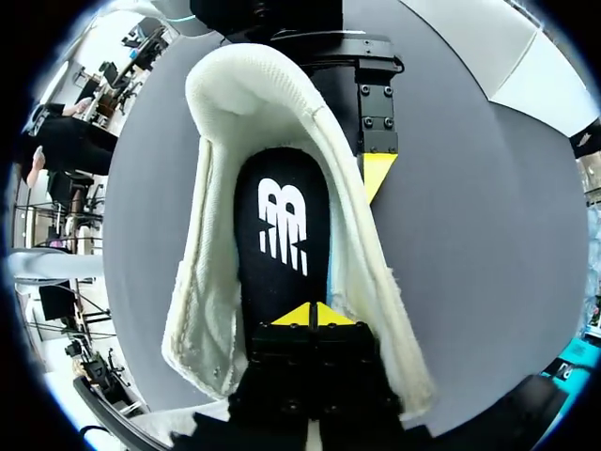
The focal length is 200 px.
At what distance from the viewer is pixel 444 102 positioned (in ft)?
0.448

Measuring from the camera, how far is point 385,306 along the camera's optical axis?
6.3 cm

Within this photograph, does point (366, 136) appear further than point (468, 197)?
No

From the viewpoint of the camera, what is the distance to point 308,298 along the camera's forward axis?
113 mm

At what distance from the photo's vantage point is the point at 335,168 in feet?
0.221

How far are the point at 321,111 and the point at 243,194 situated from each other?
0.072 meters

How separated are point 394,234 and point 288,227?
80mm

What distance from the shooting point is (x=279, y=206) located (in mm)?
113

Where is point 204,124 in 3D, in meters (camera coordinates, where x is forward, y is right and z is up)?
(0.065, -0.047, 0.045)

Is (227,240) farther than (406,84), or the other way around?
(406,84)

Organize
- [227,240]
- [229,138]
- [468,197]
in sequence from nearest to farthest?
1. [229,138]
2. [227,240]
3. [468,197]

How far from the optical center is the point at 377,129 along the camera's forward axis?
0.099m

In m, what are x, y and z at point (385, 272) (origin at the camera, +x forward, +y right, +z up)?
(0.066, 0.025, -0.015)

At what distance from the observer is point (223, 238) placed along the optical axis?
97mm

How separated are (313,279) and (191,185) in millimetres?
165

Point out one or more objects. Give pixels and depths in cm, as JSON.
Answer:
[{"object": "black insole", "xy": [282, 216], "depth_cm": 11.3}]

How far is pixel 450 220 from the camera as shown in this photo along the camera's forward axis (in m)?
0.132

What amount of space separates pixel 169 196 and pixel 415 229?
255 millimetres
